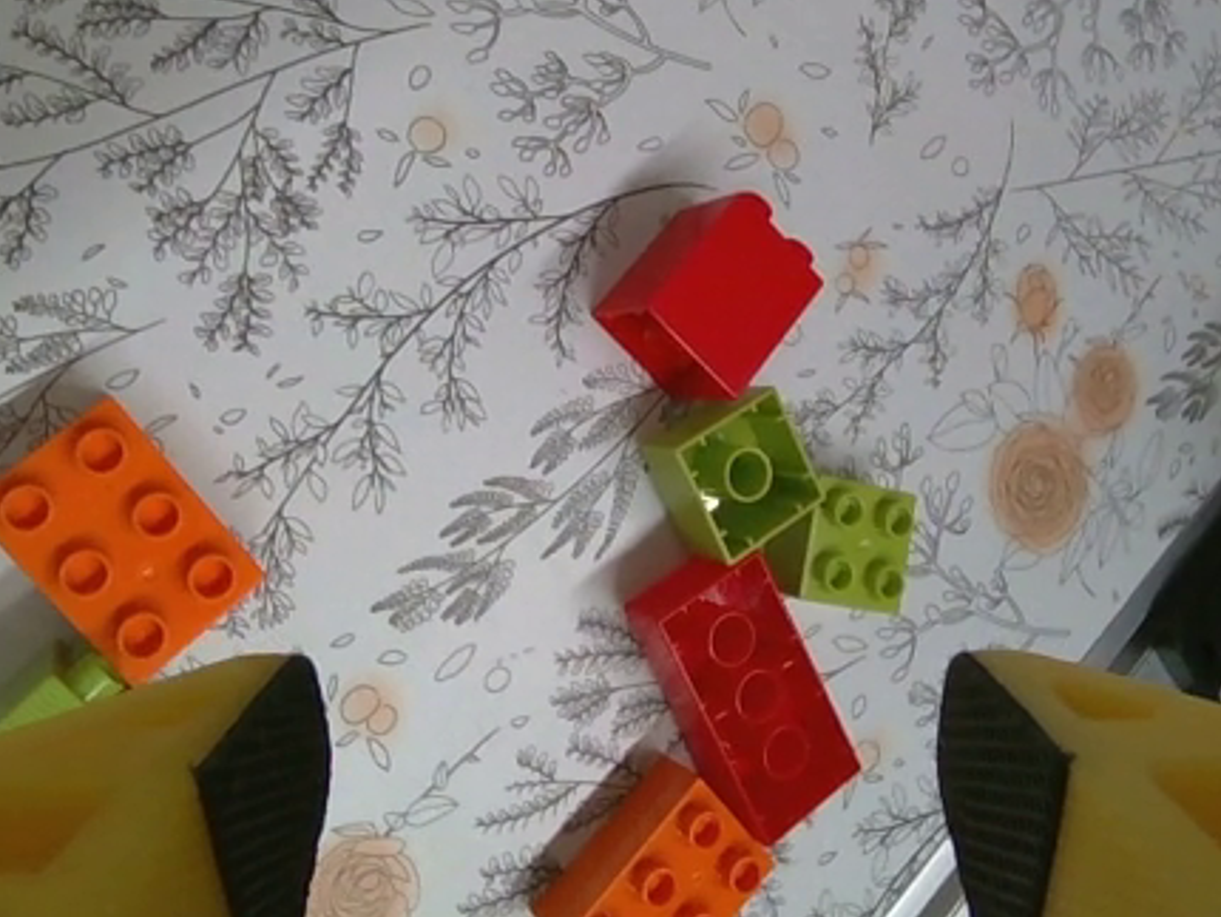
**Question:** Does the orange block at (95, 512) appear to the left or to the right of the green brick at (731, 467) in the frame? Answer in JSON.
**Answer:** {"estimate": "left"}

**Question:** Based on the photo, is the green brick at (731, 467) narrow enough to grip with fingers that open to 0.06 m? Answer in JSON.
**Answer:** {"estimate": true}

